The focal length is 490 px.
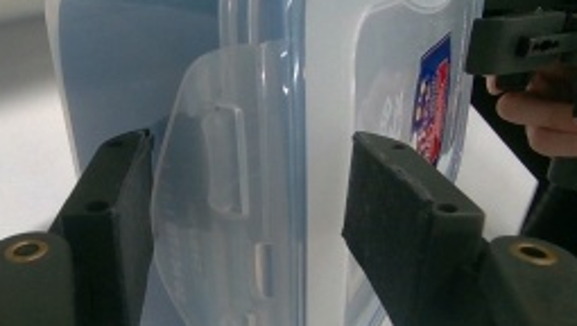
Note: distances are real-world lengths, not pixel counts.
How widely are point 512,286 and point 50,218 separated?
172mm

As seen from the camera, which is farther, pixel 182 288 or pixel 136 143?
pixel 182 288

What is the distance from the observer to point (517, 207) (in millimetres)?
507

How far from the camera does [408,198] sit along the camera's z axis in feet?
0.299

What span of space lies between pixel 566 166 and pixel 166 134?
0.927 feet

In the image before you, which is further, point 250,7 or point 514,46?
point 514,46

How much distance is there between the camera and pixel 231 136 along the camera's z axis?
0.102 m

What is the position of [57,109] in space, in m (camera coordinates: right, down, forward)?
(-0.107, -0.025, 0.217)

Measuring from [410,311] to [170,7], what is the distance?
2.99 inches

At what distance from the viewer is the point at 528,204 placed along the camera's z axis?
20.82 inches

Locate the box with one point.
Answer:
[374,37]

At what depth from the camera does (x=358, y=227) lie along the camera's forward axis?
11.1cm

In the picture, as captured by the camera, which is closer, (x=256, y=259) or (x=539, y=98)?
(x=256, y=259)

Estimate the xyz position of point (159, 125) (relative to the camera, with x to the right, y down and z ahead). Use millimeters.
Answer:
(-32, -9, 118)

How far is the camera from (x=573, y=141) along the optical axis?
30.5 cm

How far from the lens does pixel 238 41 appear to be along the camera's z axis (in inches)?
3.76

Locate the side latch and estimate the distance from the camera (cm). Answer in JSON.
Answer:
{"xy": [220, 184], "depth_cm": 10.6}

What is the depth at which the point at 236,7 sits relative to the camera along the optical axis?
3.72 inches

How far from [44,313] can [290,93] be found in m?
0.059
